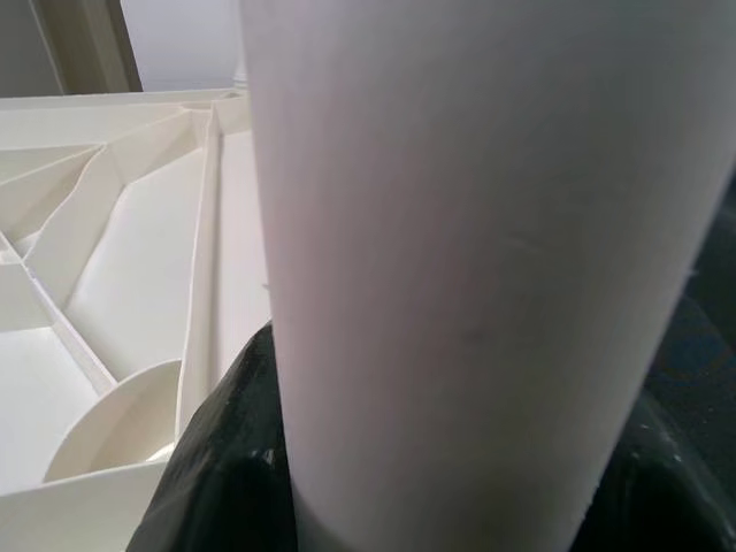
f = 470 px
depth from camera for the point at 604,91
Answer:
4.1 centimeters
What is the depth value of the point at 254,368?
Answer:
6.8 centimeters
Is it more than 2 centimeters from the camera to the point at 538,321?
Answer:
Yes
